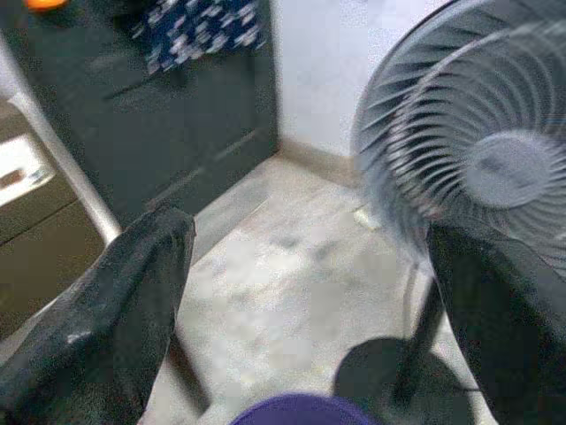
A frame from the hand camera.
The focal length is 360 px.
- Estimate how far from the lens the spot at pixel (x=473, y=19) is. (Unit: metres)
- 0.254 m
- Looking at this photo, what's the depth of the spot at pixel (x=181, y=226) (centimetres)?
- 8.8 cm
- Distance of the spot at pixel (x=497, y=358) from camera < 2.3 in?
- No
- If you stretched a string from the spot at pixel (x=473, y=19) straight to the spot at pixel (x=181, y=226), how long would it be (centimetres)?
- 26.8 cm
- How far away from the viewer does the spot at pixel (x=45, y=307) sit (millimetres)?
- 397 mm
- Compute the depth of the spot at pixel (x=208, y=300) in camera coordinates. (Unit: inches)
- 39.6 in
